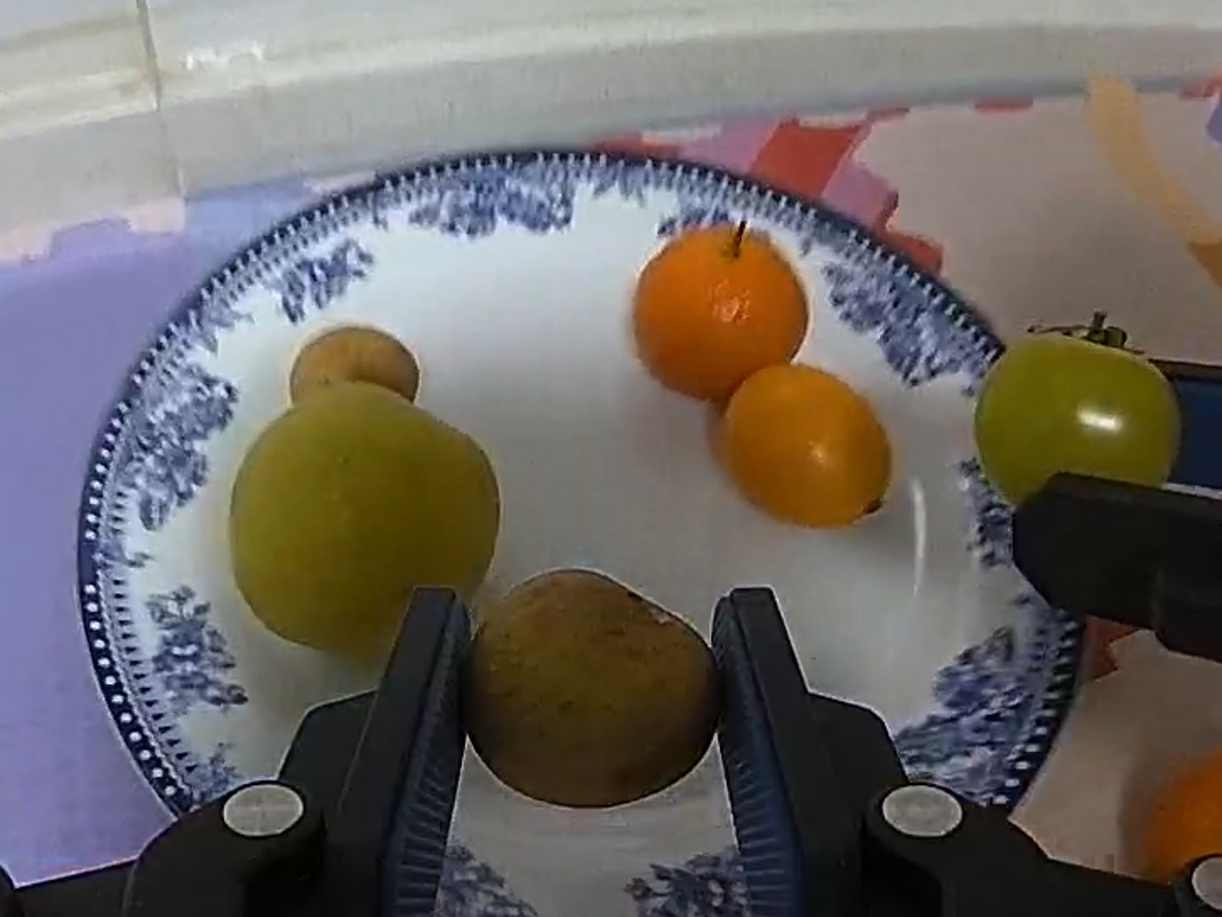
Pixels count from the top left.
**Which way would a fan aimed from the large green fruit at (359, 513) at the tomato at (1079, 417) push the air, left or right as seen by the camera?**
Right.

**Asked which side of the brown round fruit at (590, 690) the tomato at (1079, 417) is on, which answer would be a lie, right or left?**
Left.

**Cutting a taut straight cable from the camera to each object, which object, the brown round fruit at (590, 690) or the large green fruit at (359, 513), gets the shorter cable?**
The brown round fruit.

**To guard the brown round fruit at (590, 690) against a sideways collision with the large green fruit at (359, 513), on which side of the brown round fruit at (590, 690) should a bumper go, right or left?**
Left.

